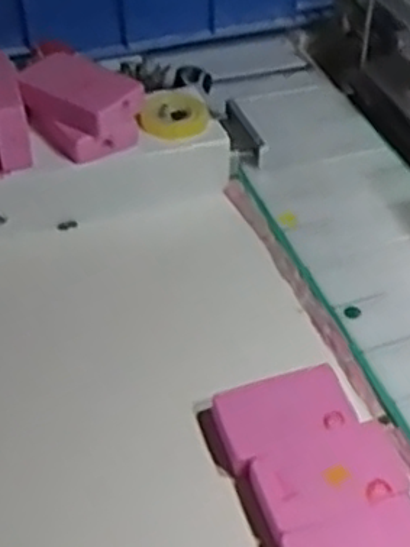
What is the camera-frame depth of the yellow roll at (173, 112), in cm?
59.3
